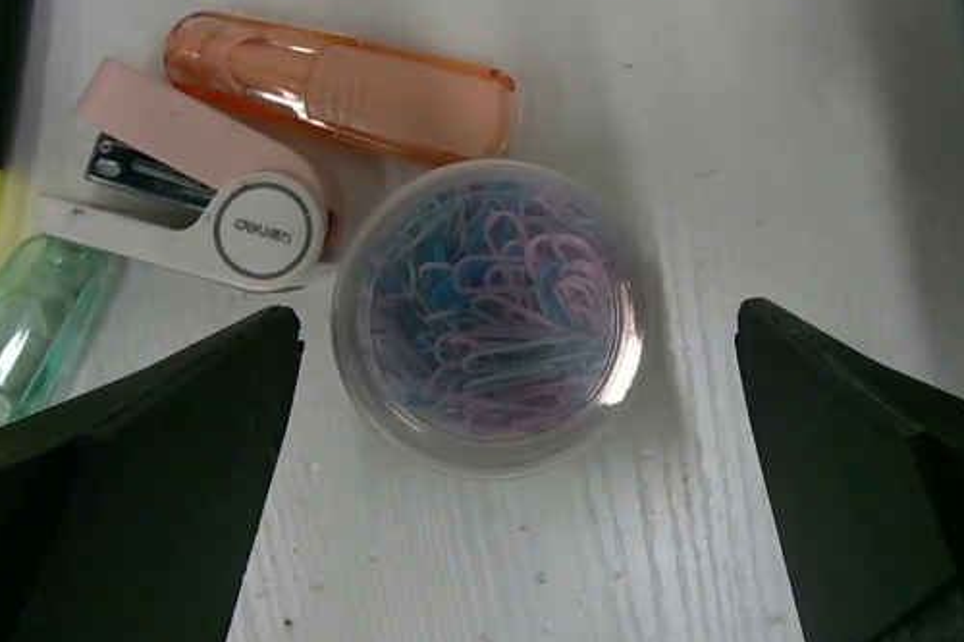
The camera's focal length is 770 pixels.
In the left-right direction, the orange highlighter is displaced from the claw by 30 mm left.
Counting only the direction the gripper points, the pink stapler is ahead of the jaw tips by 23 mm.
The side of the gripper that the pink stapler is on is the left.
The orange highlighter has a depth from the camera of 179 mm.
